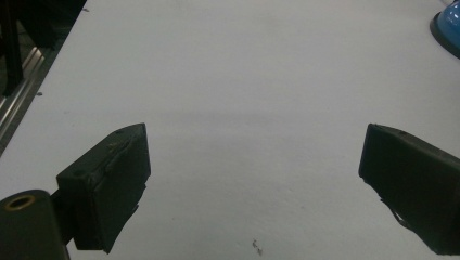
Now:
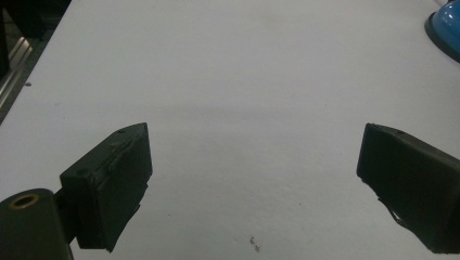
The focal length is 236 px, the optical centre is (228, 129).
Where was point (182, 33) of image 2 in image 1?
[186, 40]
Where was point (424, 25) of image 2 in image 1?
[430, 25]
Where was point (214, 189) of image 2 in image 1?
[217, 193]
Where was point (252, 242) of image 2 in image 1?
[254, 245]
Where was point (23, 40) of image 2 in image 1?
[35, 50]
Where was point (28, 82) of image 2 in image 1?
[40, 92]
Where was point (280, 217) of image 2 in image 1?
[282, 220]
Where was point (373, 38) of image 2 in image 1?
[377, 40]
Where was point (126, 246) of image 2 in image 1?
[132, 249]
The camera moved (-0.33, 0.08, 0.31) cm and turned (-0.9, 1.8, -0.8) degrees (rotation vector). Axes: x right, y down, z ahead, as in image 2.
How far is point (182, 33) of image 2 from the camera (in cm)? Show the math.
Match in image 1: (186, 40)
Lens distortion: small
With the camera's turn undone = (186, 40) rotated by (0.9, -1.8, 0.8) degrees = (179, 35)
Parallax in x = 179 - 182 = -3 px, too small to triangulate
Depth: about 22.8 cm
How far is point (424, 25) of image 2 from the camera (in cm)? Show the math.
Match in image 1: (430, 25)
Lens distortion: small
With the camera's turn undone = (430, 25) rotated by (0.9, -1.8, 0.8) degrees = (420, 26)
Parallax in x = 420 - 424 = -4 px, too small to triangulate
Depth: about 30.9 cm
